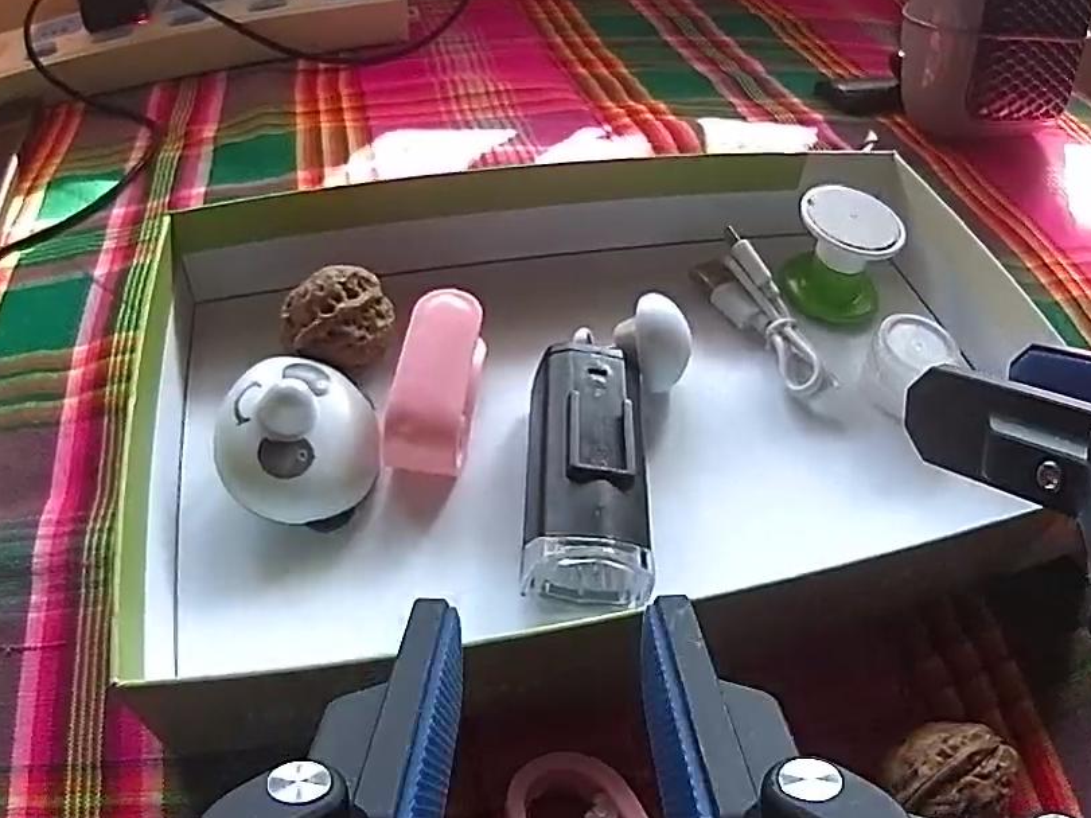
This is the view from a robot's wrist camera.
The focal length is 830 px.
### How far does the pink clip near (431,398) sit from the white tray near (245,623)?
0.067 metres

### How far does the black lighter near (588,519) sit from the pink ear hook near (581,775)?
0.053 metres

### Jaw opening for the pink clip near (431,398)?
0.021 metres

### Along the viewing direction, how far away is the pink clip near (431,398)?
0.191 metres

